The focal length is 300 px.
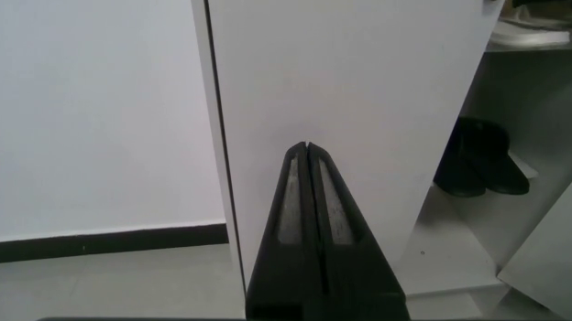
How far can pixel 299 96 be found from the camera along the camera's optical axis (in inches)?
9.75

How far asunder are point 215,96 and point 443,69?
0.19m

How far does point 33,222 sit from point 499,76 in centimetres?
94.5

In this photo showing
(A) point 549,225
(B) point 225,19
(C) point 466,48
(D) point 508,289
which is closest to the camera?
(B) point 225,19

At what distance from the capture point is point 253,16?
8.11 inches

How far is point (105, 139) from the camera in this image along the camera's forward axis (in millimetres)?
536

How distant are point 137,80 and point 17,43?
16.2 centimetres

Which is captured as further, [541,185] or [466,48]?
[541,185]

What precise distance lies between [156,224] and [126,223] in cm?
6.4

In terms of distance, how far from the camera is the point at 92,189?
595mm

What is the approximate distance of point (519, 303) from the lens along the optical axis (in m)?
0.64

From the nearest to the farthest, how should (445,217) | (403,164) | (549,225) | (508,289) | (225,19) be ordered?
(225,19) → (403,164) → (549,225) → (508,289) → (445,217)

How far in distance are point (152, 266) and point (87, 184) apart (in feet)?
0.76

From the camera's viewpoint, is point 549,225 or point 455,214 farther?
point 455,214

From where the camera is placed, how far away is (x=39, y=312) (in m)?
0.59

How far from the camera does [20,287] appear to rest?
2.070 feet

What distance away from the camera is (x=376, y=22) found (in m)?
0.22

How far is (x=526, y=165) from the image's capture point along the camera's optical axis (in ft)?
1.53

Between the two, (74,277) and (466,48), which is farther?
(74,277)

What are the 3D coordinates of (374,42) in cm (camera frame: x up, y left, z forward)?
(9.1, -6.8, 23.3)

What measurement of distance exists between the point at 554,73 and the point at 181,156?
0.60 meters

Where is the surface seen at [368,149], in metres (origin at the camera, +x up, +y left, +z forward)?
(0.010, -0.081, 0.295)

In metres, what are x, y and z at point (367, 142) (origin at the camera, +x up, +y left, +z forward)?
(0.017, -0.077, 0.289)
